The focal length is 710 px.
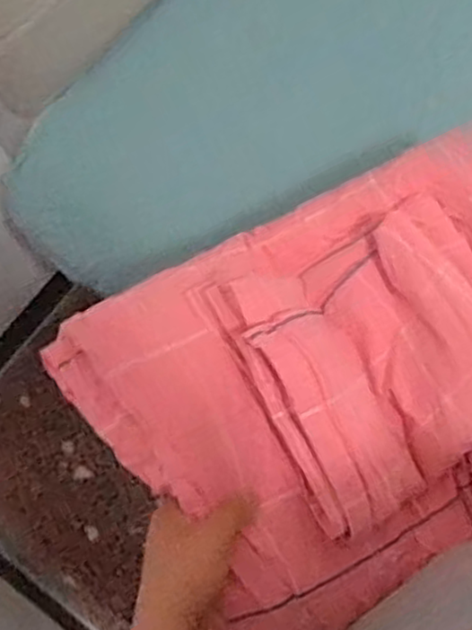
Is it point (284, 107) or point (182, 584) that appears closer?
point (182, 584)

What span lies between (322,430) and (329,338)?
7.9cm

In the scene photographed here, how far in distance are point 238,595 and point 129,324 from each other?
21.1cm

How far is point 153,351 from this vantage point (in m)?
0.534

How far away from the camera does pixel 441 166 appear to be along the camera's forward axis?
1.989 feet

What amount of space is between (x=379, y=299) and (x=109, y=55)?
1.813 ft

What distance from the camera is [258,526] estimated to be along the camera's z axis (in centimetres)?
49.6

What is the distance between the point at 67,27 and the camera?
89.5cm

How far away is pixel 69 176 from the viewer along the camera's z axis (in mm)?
942

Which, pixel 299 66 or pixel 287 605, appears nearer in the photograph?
pixel 287 605

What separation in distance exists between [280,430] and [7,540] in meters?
0.941

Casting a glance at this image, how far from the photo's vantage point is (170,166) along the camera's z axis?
97.0 centimetres

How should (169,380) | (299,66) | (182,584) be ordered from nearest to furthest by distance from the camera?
(182,584)
(169,380)
(299,66)

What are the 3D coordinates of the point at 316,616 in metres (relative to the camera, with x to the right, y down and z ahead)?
(0.058, 0.217, 0.500)

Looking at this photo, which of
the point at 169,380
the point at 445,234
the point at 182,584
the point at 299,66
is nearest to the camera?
the point at 182,584

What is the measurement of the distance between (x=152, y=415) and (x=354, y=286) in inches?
7.84

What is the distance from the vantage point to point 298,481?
1.689 feet

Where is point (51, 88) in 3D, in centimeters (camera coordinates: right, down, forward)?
(-21.8, -27.1, 90.4)

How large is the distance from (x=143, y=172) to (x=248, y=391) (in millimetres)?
516

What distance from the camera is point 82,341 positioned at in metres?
0.545

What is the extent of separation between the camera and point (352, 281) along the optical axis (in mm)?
588

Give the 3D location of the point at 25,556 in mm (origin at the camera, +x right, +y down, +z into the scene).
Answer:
(-363, 423, 1284)

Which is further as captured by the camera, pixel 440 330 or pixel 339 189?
pixel 339 189
